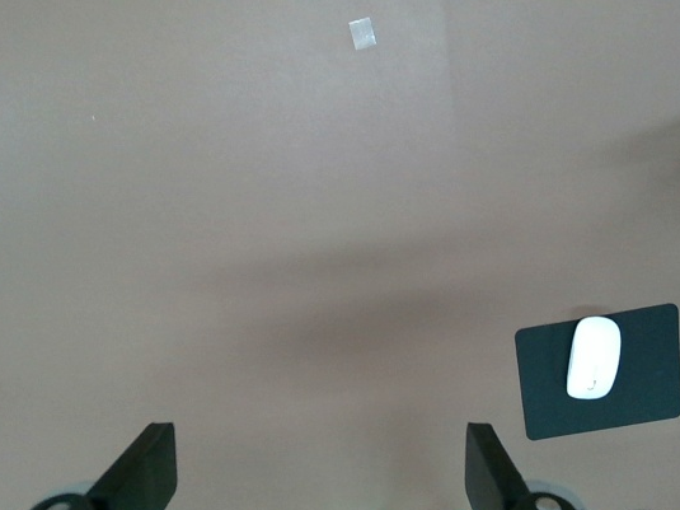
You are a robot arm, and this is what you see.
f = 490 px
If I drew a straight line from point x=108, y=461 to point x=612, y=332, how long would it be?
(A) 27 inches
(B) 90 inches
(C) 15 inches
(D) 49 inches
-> A
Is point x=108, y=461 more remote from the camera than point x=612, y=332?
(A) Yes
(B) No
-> A
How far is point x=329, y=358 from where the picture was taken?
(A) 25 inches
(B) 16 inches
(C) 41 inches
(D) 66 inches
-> A
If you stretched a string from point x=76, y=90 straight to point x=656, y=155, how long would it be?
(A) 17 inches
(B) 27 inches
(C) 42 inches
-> B
